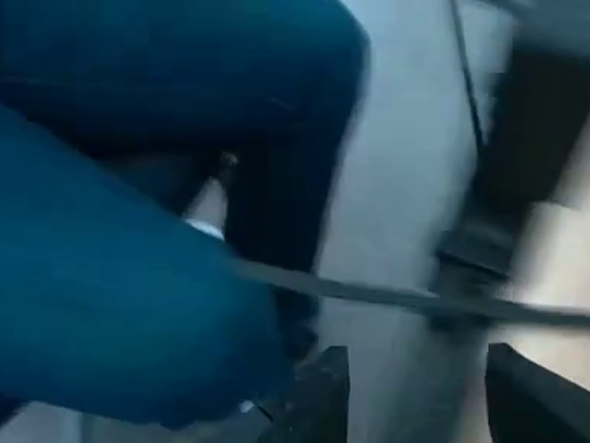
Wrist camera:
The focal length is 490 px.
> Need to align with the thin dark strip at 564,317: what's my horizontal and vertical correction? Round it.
Aiming the tool tip at the thin dark strip at 564,317 without moving forward requires 4 cm right and 1 cm up.
